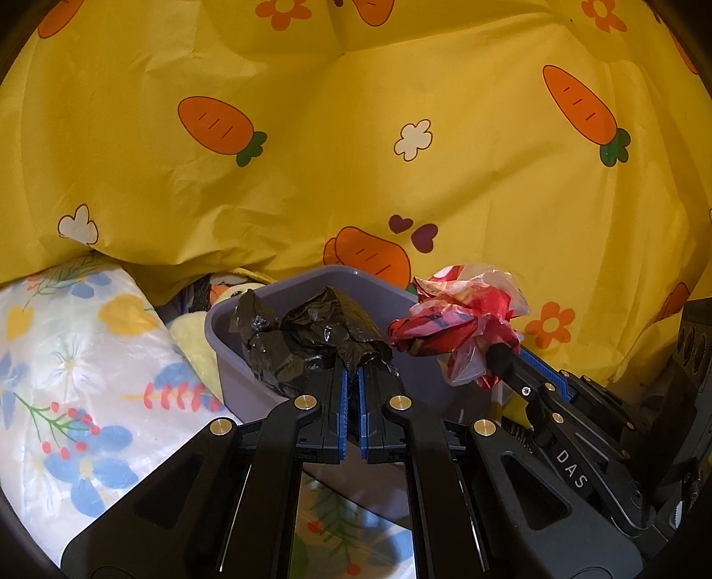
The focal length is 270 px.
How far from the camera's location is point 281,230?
50.7cm

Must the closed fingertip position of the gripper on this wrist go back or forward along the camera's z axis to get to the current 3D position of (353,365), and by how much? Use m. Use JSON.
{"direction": "back", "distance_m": 0.028}

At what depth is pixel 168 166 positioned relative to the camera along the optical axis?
12.01 inches

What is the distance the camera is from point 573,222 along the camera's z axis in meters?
0.277

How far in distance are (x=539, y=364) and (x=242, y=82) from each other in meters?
0.480

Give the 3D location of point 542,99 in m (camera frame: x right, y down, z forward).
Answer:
(0.261, -0.253, 0.235)

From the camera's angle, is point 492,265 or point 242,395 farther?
point 492,265

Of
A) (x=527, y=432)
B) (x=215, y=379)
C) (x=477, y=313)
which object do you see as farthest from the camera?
(x=527, y=432)

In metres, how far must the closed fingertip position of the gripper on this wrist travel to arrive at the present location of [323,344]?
0.020

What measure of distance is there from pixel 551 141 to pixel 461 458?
39.3 centimetres

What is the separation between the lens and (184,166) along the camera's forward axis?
0.326m

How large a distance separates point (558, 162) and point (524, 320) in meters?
0.245

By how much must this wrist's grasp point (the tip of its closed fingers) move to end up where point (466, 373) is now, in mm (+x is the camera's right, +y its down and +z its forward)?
(64, 16, 6)

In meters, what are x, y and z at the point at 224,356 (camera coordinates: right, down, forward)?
(-0.083, 0.047, 0.159)

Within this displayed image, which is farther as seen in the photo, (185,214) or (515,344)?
(185,214)

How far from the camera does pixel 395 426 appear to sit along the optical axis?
7.1cm

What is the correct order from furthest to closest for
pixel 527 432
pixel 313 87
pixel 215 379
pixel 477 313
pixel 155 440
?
1. pixel 313 87
2. pixel 527 432
3. pixel 215 379
4. pixel 155 440
5. pixel 477 313

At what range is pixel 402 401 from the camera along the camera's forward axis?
0.251 feet

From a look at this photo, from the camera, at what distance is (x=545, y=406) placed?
0.304 ft

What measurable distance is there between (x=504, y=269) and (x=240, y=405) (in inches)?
15.01

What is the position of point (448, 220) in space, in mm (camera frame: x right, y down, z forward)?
(145, -96, 384)

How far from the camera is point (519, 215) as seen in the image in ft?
1.058

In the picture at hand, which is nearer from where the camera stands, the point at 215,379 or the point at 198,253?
the point at 215,379

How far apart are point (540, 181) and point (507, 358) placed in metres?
0.294

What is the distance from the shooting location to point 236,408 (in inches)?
7.65

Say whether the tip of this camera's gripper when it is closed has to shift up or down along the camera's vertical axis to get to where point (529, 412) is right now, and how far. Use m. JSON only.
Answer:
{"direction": "down", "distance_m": 0.029}

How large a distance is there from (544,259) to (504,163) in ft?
0.486
